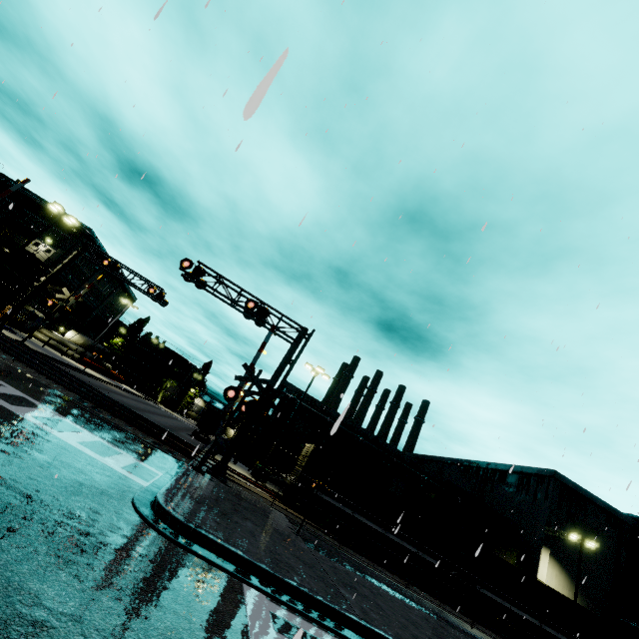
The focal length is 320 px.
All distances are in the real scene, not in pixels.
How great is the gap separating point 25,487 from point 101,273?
55240mm

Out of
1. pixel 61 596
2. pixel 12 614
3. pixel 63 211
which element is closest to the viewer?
pixel 12 614

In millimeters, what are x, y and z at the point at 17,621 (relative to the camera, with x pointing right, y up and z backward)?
(-2622, -2622, -2773)

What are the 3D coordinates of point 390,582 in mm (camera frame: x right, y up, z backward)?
(3552, -13091, -15898)

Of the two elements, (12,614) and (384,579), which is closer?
(12,614)

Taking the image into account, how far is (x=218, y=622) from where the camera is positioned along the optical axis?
176 inches

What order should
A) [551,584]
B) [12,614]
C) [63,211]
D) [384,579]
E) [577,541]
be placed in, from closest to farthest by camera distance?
[12,614] < [384,579] < [63,211] < [551,584] < [577,541]

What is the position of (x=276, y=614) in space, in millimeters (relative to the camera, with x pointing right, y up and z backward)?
(-776, -5274, -5711)

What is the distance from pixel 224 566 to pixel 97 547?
2.64 meters

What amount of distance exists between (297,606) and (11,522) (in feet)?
17.2

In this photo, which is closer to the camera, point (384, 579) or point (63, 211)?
point (384, 579)

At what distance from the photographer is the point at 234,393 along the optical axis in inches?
593

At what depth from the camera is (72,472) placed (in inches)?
261

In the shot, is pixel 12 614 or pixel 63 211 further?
pixel 63 211

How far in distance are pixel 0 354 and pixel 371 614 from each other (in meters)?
18.8

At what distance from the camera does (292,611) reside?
623 cm

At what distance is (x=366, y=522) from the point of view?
21.8 metres

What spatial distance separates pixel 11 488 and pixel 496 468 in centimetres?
5030

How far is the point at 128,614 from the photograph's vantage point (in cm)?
362

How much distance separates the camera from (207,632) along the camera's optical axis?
4113 millimetres

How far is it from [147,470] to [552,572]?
42434mm

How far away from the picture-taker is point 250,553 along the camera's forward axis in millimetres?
7141

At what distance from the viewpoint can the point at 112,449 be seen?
1031 centimetres
